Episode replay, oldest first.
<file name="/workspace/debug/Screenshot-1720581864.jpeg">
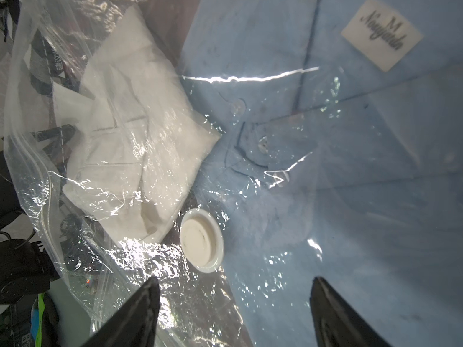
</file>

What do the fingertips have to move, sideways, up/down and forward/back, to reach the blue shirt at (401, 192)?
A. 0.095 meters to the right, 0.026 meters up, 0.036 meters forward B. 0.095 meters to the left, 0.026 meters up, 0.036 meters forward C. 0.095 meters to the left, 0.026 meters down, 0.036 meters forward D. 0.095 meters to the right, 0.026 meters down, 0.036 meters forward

A

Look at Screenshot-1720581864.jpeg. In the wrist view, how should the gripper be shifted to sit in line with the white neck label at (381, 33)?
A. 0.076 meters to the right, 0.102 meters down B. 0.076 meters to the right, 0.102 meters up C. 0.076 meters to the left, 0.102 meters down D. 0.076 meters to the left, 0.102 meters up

B

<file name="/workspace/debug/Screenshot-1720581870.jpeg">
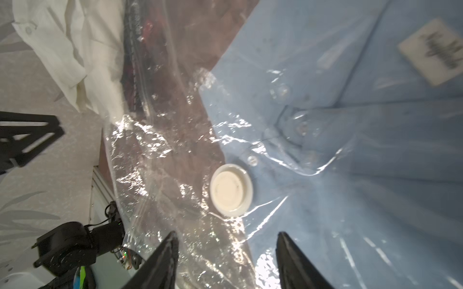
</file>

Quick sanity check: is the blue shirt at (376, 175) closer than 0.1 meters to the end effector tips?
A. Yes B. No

B

